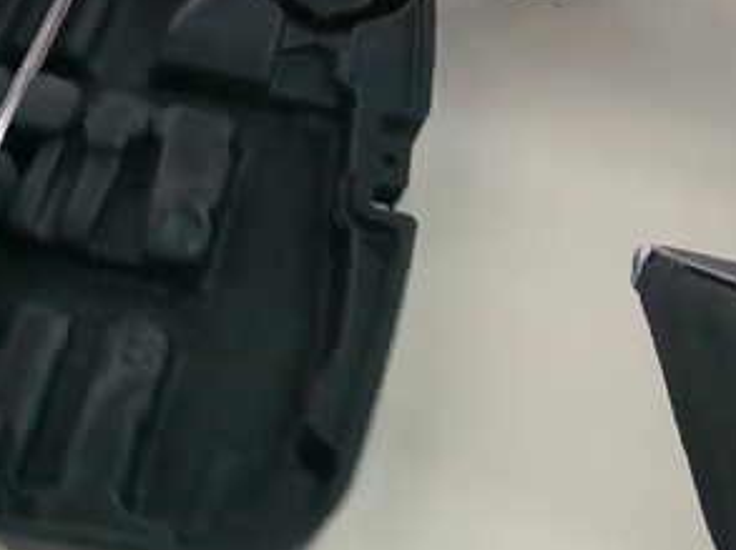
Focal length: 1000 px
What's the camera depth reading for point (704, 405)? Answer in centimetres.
Approx. 10cm
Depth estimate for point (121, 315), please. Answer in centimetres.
Approx. 26cm
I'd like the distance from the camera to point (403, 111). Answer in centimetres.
Approx. 30cm
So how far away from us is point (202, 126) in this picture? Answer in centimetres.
Approx. 29cm
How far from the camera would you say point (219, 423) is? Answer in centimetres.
Approx. 25cm
